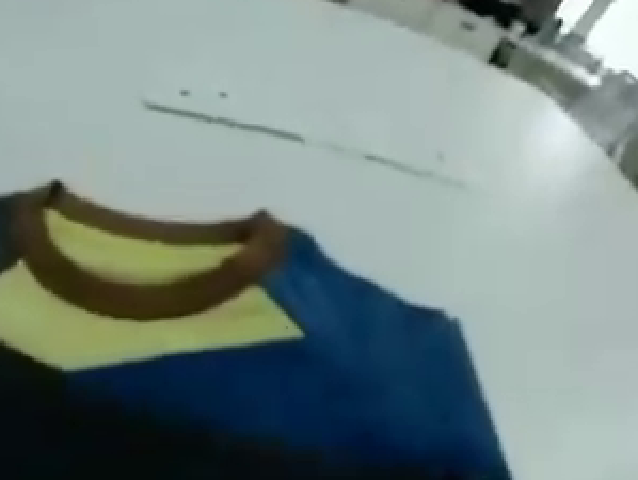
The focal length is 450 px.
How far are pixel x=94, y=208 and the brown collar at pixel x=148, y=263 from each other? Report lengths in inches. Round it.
around 2 in

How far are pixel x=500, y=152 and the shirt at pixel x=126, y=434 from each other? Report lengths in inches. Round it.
around 19 in

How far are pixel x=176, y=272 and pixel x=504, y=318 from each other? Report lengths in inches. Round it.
around 8 in

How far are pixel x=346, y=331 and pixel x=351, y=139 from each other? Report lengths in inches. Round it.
around 8 in

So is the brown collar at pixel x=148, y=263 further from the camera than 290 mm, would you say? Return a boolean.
false

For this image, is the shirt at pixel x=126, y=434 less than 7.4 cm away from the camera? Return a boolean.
false

